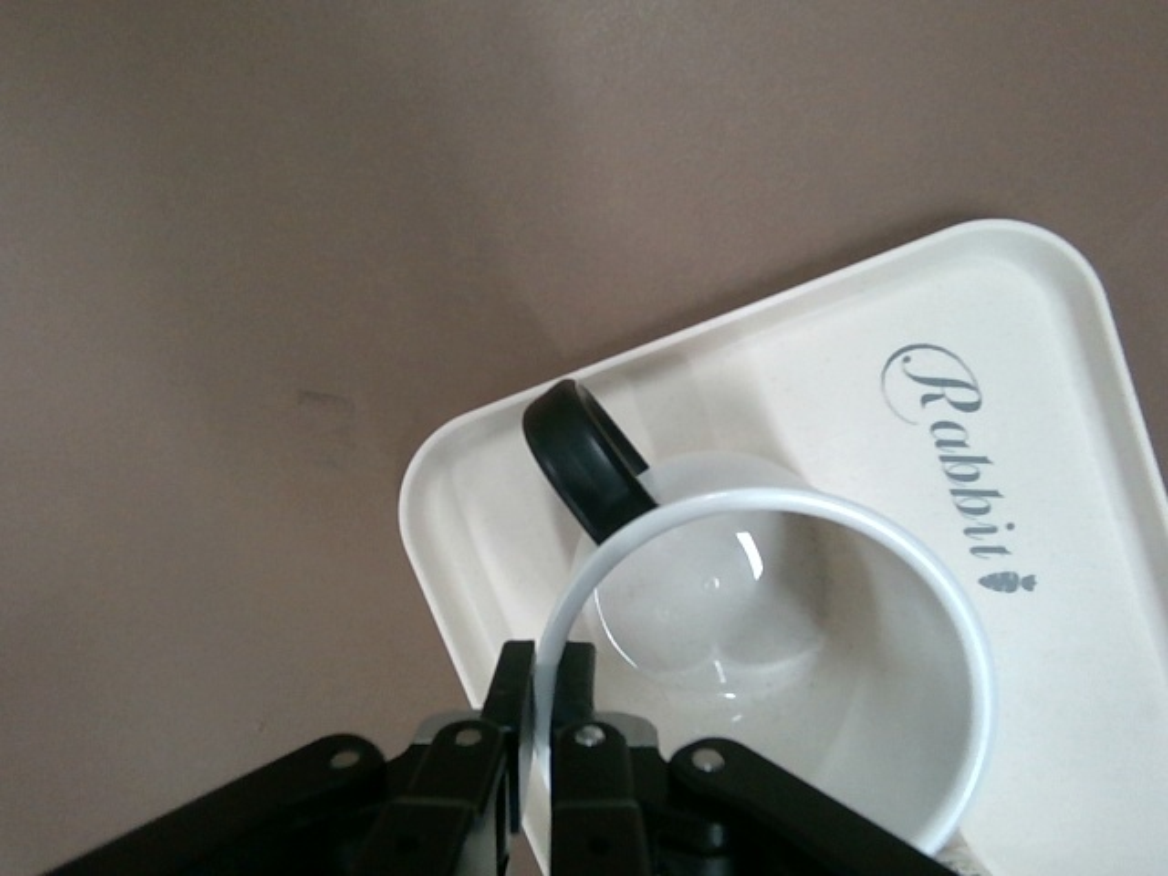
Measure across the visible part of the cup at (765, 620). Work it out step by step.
Actual size ≈ 8.7 cm
Edges: (574, 576), (990, 673)
Size in the image = √((990 − 574)² + (673 − 576)²) = 427 px
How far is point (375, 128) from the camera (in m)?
0.219
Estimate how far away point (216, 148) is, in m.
0.223
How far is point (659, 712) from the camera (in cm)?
21.3
